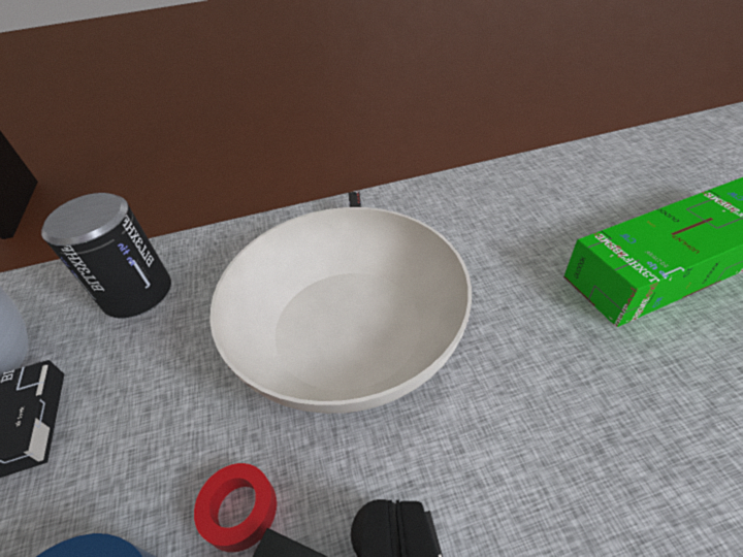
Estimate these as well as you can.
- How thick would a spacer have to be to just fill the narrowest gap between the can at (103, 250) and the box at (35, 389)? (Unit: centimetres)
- ~6.7 cm
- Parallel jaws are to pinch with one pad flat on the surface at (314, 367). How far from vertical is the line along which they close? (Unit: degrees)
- ~0 degrees
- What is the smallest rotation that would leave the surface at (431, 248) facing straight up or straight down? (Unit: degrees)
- ~70 degrees
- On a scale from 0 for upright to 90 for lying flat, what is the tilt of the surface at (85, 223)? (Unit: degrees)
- ~90 degrees
